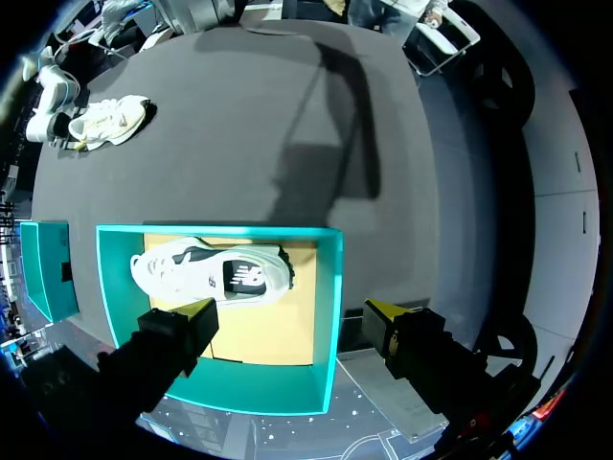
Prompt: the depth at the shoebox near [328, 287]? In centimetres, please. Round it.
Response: ~26 centimetres

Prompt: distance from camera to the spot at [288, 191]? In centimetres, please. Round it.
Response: ~36 centimetres

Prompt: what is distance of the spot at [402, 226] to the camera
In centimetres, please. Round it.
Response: ~38 centimetres

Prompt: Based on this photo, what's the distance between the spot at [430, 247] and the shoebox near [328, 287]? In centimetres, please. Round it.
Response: ~28 centimetres

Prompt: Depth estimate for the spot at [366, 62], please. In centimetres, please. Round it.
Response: ~37 centimetres

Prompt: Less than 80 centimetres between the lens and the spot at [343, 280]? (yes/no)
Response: yes

